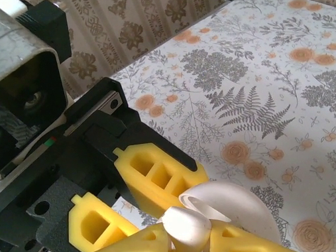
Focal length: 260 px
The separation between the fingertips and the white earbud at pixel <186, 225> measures 19 mm.
